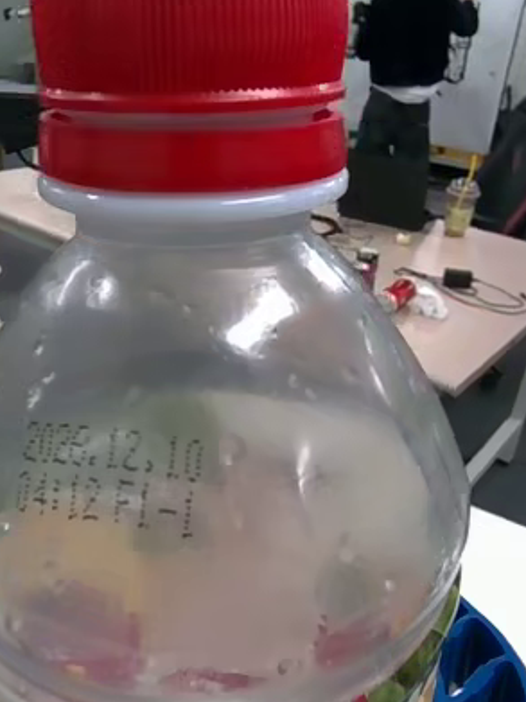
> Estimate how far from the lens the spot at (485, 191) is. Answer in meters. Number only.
2.876
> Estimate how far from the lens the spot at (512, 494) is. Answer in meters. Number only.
2.347
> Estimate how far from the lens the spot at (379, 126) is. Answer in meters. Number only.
4.371
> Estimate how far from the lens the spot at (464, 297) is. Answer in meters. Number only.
1.765
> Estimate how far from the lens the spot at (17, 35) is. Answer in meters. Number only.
7.272
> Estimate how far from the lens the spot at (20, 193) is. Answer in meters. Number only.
2.218
